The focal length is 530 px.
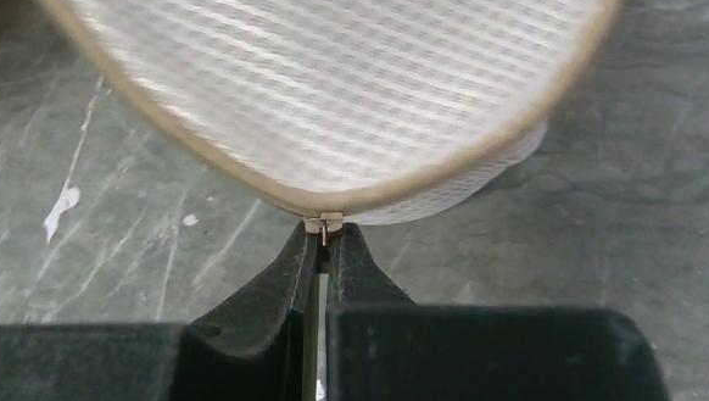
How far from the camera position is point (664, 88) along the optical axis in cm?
23.1

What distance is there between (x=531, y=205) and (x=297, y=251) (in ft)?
0.500

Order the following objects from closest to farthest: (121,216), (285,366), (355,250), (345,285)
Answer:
(285,366)
(345,285)
(355,250)
(121,216)

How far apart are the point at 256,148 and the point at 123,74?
0.036 m

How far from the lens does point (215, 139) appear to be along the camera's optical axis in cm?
12.7

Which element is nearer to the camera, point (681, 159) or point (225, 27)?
point (225, 27)

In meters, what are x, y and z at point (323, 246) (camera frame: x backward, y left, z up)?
(-0.124, 0.007, -0.011)

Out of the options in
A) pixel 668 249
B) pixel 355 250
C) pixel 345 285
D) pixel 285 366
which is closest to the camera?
pixel 285 366

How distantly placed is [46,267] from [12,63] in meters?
0.134

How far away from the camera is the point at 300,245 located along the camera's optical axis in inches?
4.73

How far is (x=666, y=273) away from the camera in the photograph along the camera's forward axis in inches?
8.67

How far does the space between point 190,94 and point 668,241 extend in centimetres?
20.0

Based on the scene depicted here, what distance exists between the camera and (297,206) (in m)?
0.129

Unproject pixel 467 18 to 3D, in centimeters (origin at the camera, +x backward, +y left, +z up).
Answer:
(-13.6, -2.9, 4.8)

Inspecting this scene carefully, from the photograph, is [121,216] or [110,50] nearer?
[110,50]

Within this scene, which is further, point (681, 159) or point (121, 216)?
point (121, 216)

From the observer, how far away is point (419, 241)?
246mm

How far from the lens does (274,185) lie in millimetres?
128

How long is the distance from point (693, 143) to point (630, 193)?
0.034m

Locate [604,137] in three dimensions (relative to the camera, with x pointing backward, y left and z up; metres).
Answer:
(-0.234, -0.111, 0.028)

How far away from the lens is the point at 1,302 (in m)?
0.296

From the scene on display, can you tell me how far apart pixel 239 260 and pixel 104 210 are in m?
0.087

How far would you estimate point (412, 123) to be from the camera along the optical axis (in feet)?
0.437
